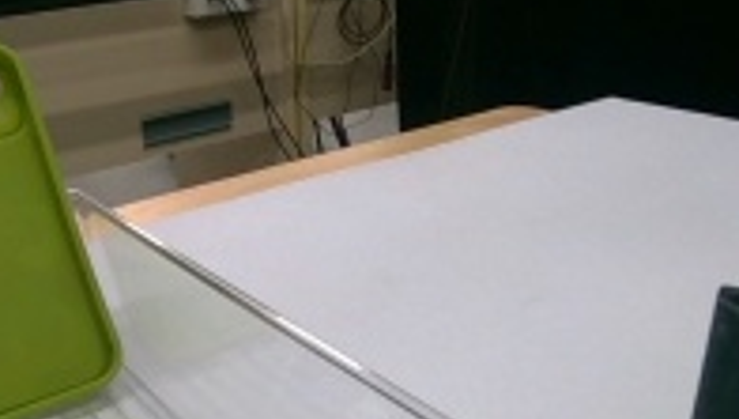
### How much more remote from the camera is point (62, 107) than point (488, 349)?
Around 1.15m.

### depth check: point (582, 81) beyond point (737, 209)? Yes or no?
Yes.

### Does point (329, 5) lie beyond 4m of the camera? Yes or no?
No.

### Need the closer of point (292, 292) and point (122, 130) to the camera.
Point (292, 292).

